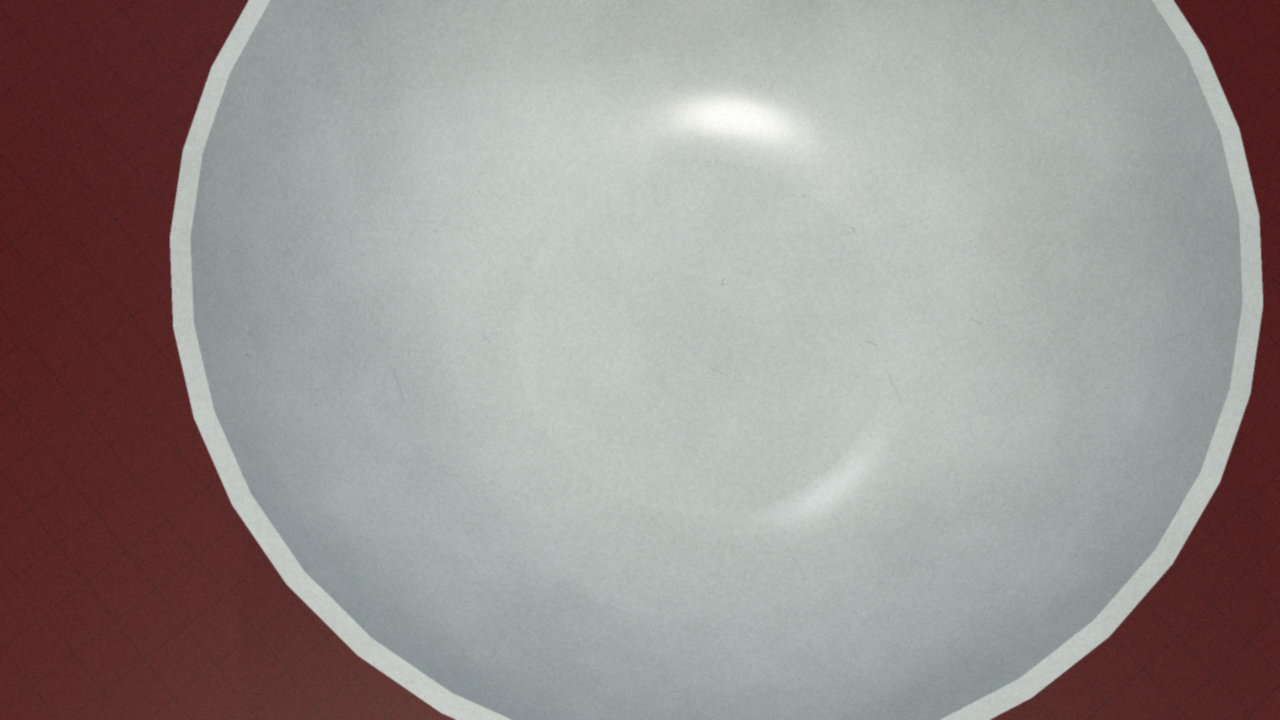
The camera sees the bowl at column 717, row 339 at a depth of 30.7cm.
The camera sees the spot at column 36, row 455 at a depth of 30.4cm.
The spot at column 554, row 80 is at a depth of 31.2cm.
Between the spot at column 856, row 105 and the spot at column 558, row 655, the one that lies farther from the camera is the spot at column 856, row 105.
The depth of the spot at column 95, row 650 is 29.4cm.
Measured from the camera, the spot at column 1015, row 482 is 28.4cm away.
